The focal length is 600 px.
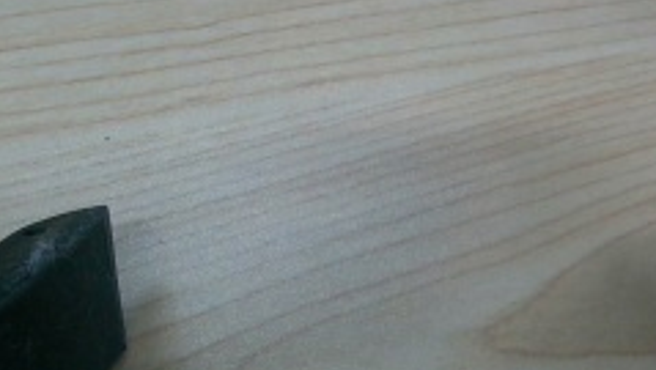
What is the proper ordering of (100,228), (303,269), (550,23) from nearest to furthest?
(100,228) < (303,269) < (550,23)

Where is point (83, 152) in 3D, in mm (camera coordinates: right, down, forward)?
(-46, -6, 115)

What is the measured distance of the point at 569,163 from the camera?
0.11 m

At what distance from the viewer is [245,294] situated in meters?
0.10

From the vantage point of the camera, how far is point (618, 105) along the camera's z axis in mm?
116

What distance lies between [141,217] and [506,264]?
2.57 inches

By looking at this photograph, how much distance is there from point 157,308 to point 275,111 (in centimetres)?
4.3

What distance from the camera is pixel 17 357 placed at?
0.06 metres

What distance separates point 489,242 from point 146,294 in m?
0.06

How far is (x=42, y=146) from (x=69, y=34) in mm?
27

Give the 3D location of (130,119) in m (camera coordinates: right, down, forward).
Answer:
(-0.038, -0.013, 0.118)

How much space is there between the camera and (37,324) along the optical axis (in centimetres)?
6.8

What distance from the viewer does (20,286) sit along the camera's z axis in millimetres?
66

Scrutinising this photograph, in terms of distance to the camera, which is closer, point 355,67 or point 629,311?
point 629,311

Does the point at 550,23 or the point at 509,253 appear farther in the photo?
the point at 550,23

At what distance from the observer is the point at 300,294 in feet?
0.33

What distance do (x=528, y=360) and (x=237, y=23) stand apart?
0.289 feet

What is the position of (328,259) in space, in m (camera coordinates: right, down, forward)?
(0.000, 0.013, 0.103)

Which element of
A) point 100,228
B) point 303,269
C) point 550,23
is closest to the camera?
point 100,228

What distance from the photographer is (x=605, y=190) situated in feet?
0.35

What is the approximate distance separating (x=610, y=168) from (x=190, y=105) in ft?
0.27

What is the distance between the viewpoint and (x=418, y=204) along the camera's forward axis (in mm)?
108

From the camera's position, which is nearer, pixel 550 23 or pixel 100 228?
pixel 100 228
